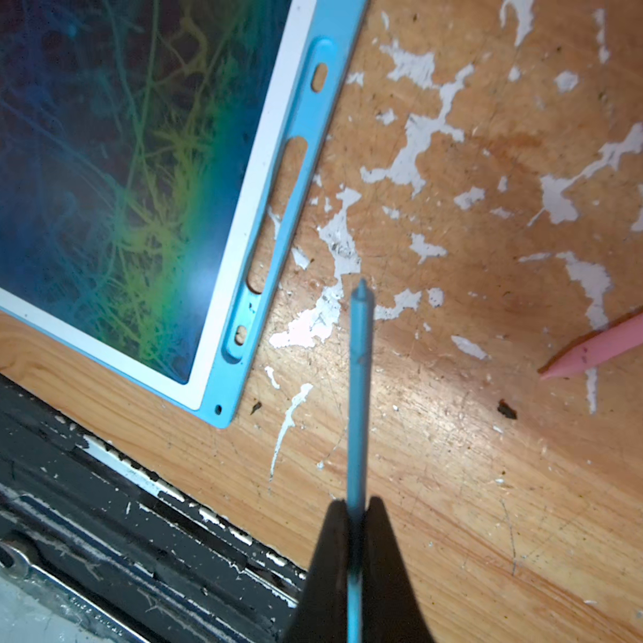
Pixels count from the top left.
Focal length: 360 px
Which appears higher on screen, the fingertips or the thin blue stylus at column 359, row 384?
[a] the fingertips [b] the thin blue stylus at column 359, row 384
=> b
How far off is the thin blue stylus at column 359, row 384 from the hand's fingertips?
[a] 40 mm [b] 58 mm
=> a
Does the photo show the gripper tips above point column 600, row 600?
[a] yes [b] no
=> a
